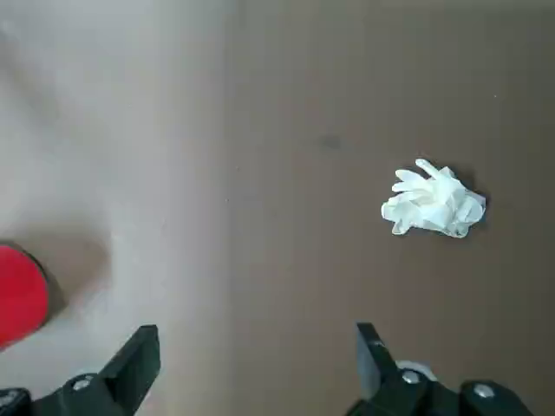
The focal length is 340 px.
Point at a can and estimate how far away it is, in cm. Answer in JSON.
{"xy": [16, 295], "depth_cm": 53.7}
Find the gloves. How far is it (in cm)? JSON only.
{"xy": [434, 202], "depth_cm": 54.1}
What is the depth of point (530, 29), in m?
0.53
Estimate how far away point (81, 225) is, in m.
0.60
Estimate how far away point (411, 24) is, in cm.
54.1
